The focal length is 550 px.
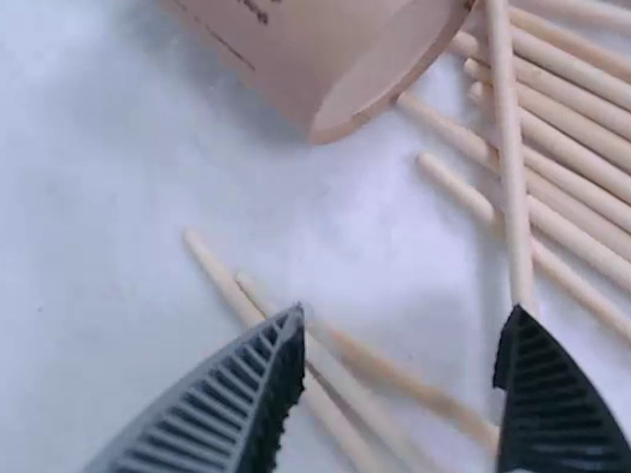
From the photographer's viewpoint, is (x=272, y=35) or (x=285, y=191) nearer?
(x=272, y=35)

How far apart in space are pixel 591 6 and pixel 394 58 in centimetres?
4.7

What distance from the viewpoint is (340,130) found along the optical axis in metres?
0.128

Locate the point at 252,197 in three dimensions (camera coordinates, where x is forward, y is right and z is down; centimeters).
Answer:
(13.9, -1.6, -1.0)

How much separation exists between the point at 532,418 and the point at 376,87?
78 millimetres

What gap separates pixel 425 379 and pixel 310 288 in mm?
34

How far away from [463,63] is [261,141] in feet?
0.175

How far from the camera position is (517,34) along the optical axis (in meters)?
0.127

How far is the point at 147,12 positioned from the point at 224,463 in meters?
0.121

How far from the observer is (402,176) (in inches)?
5.22

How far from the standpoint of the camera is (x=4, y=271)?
0.495 ft

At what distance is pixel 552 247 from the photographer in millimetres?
123

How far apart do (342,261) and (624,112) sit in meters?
0.071

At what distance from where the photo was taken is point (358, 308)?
0.132 m

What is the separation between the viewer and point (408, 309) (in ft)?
0.425

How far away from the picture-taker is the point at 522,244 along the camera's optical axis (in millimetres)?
120

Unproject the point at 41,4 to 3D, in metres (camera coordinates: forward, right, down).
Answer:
(0.158, -0.079, -0.067)

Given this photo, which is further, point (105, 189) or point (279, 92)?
point (105, 189)

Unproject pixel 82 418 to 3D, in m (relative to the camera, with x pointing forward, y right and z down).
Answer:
(0.143, -0.060, 0.046)

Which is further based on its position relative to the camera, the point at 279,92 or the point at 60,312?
the point at 60,312

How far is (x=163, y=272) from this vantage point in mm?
142
